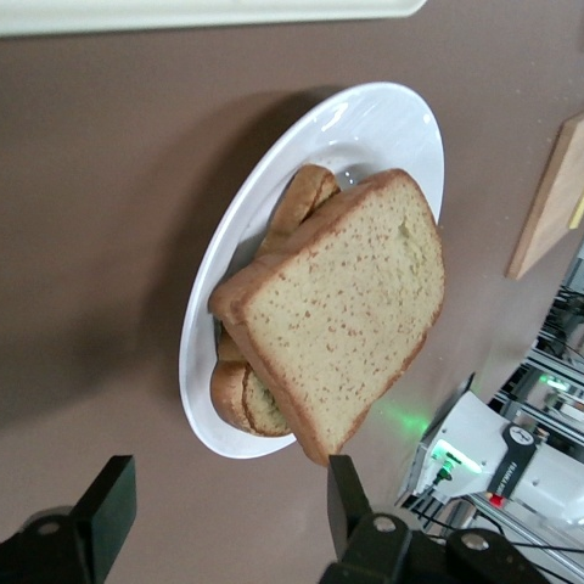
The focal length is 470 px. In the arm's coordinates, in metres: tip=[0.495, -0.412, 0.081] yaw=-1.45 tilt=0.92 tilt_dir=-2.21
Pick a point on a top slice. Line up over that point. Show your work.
Top slice: pixel (331, 315)
Where the gripper would land: (116, 362)
Gap right in the picture ≈ 0.088 m
Gap up in the picture ≈ 0.003 m
Picture right, in the arm's axes = (cos(yaw), sin(yaw)) = (cos(-1.45), sin(-1.45)) = (0.121, -0.993)
Picture up, in the arm's axes = (-sin(yaw), cos(yaw)) = (0.993, 0.121)
Move = gap right * picture right + gap up * picture up = 0.088 * (0.121, -0.993) + 0.003 * (0.993, 0.121) = (0.014, -0.087) m
New position = tip + move = (0.495, -0.412) + (0.014, -0.087) = (0.509, -0.499) m
Length of the move = sqrt(0.014^2 + (-0.087)^2) = 0.088 m
Lined up already (within 0.02 m)? 0.088 >= 0.02, so no
